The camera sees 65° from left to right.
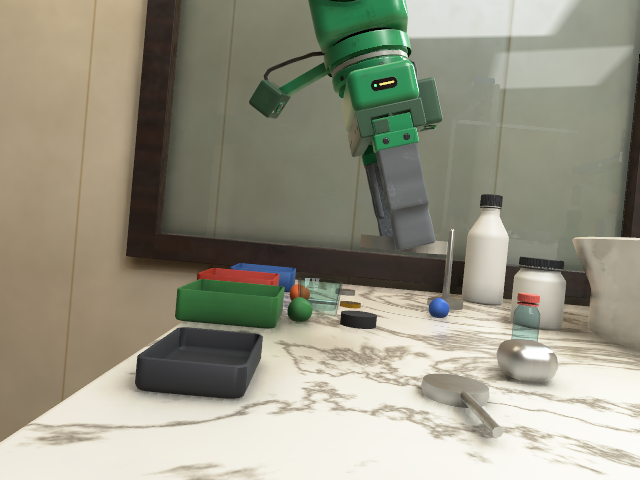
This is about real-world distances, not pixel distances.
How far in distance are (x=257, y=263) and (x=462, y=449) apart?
2.671 feet

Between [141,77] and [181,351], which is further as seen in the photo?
[141,77]

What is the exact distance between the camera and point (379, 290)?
1.025 m

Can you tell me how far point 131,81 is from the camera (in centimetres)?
108.0

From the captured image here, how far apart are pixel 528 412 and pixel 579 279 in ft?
2.703

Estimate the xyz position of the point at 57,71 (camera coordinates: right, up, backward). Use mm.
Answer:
(-569, 365, -1079)

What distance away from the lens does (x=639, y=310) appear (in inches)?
23.45

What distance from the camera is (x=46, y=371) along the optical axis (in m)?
1.090

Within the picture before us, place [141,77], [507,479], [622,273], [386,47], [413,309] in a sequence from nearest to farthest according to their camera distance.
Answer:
[507,479] → [386,47] → [622,273] → [413,309] → [141,77]

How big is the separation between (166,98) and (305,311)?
670 mm

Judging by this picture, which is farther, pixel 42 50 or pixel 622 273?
pixel 42 50

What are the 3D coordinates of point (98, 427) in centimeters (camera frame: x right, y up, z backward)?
(-11.3, -9.6, -25.4)

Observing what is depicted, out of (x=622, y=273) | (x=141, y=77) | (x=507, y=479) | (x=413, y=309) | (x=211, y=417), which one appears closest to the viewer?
(x=507, y=479)

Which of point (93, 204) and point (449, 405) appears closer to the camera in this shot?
point (449, 405)

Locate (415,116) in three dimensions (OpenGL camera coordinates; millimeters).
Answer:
(68, 88, -357)

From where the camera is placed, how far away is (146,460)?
0.224 m

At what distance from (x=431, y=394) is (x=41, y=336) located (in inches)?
40.05

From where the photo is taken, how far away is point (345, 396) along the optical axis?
0.337m

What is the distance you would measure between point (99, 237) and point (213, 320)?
2.197ft

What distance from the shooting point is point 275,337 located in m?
0.498

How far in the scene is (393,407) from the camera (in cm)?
32.4

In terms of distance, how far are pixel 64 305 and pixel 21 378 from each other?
18.7 cm

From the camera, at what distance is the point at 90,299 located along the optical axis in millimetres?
1088
